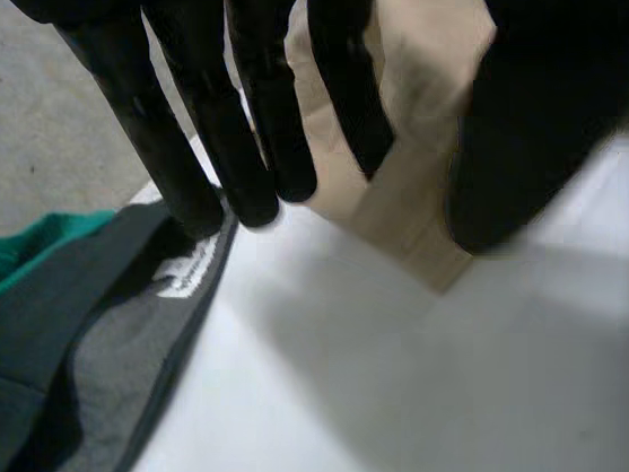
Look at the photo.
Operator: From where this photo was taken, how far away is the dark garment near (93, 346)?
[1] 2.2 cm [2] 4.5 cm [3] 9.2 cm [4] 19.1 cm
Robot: 4
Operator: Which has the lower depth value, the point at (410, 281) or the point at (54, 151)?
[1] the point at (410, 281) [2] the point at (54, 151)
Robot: 1
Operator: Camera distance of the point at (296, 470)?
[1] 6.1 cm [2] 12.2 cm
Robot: 2
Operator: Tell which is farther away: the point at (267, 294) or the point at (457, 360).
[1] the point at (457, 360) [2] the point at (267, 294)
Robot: 2
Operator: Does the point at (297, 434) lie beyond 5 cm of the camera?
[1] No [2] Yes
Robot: 2
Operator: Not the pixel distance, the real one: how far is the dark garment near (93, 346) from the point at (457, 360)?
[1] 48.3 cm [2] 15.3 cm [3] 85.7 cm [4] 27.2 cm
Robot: 2
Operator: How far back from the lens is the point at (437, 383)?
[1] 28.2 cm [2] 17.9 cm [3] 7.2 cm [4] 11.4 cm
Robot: 4
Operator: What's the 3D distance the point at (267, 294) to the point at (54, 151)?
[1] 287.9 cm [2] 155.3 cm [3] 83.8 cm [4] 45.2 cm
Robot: 4
